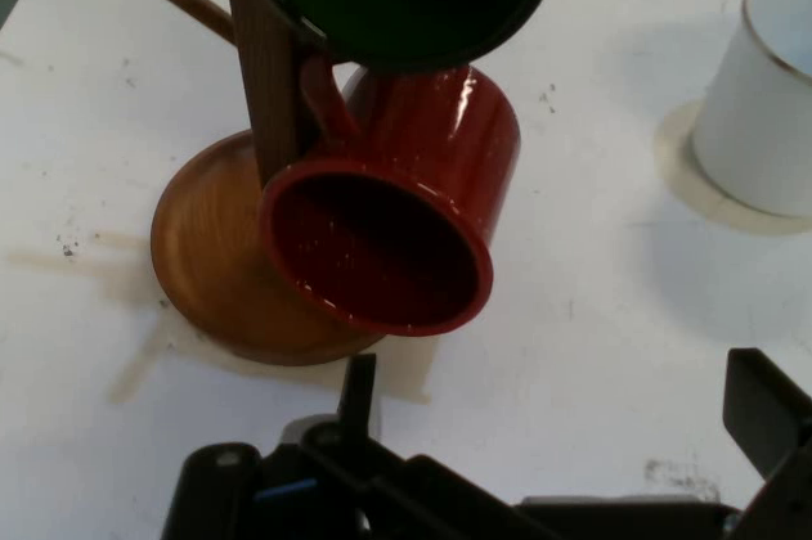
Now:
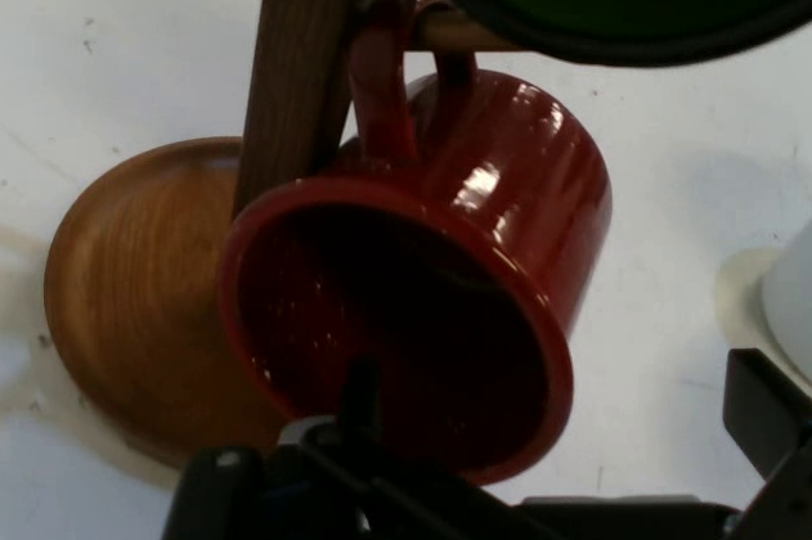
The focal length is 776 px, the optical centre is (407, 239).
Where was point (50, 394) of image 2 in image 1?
[179, 337]
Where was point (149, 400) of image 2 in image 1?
[243, 326]
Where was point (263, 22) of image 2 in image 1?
[242, 67]
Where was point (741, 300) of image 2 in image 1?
[678, 149]
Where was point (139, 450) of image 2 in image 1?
[245, 359]
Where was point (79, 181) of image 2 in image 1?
[154, 188]
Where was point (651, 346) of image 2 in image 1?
[604, 204]
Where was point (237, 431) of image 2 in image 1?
[305, 333]
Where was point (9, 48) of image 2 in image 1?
[74, 100]
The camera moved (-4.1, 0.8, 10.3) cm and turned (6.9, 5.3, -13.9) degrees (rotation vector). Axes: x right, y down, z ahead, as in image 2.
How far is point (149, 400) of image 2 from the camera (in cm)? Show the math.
In image 1: (243, 326)
Lens distortion: small
Without the rotation = (243, 326) rotated by (-6.9, -5.3, 13.9) degrees = (135, 372)
Disparity in y = 372 - 400 = -28 px
Pixels from centre = 372 - 239 = 133 px
Depth = (focal length × move down - pixels from centre × move ahead) / disparity = (776 × 0.8 - 133 × 10.3) / (-28) = (620.8 - 1369.9) / (-28) = -749.1 / (-28) = 26.8 cm
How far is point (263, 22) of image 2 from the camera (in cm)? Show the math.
In image 1: (242, 67)
Lens distortion: small
Without the rotation = (242, 67) rotated by (-6.9, -5.3, 13.9) degrees = (206, 117)
Disparity in y = 117 - 22 = 95 px
Pixels from centre = 117 - 239 = -122 px
Depth = (focal length × move down - pixels from centre × move ahead) / disparity = (776 × 0.8 - (-122) × 10.3) / 95 = (620.8 - (-1256.6)) / 95 = 1877.4 / 95 = 19.8 cm
